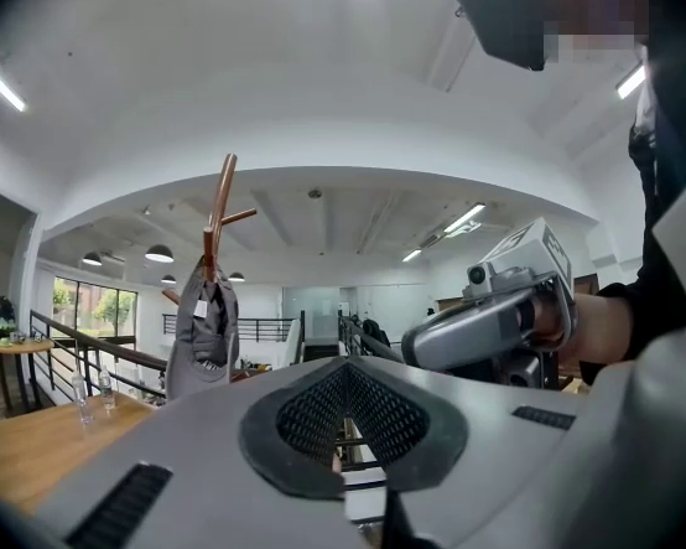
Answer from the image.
grey cap pixel - (x=202, y=337)
real distance the point at (x=294, y=134) to the brown wooden coat stand at (x=218, y=212) - 45.0 inches
